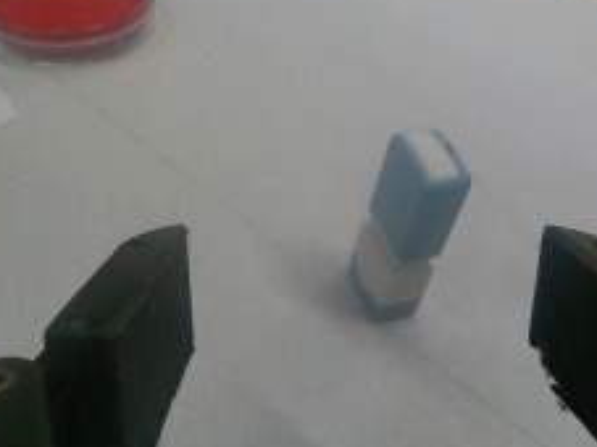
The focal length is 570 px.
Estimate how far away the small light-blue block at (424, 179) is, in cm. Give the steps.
Physical span ≈ 3.5 cm
Edge pixels: (399, 257), (439, 135)
Apparent span = √((439 − 399)² + (257 − 135)²) = 128 px
Distance = focal length × physical span / apparent span = 570 × 3.5 / 128 = 15.6 cm
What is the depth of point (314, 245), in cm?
20.2
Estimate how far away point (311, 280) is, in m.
0.192
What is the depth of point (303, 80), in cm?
26.7
